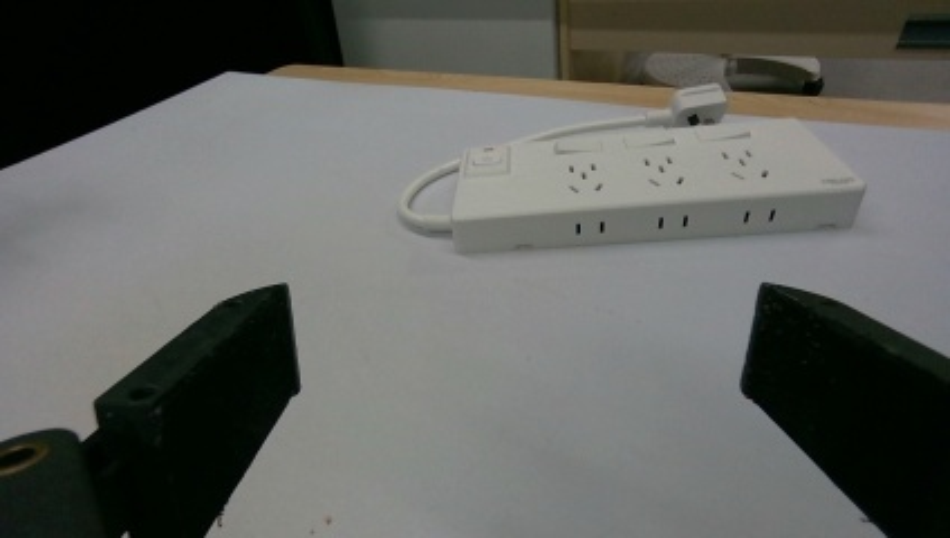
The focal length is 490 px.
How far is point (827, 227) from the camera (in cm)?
25.7
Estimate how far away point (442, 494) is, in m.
0.18
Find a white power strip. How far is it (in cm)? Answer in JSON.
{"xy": [731, 178], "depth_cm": 26.3}
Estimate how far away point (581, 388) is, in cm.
20.2
